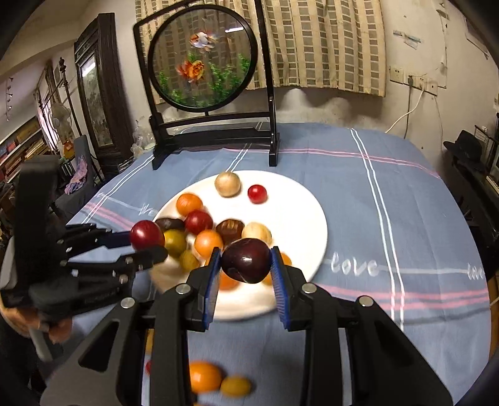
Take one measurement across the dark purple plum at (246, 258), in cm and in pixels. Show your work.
Physical size ≈ 2.7 cm
Endpoints: (240, 282), (253, 238)
Size in pixels = √((253 − 240)² + (282 − 238)²) = 46 px
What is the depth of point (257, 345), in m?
0.158
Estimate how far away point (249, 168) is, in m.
0.429
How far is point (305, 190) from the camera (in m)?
0.282
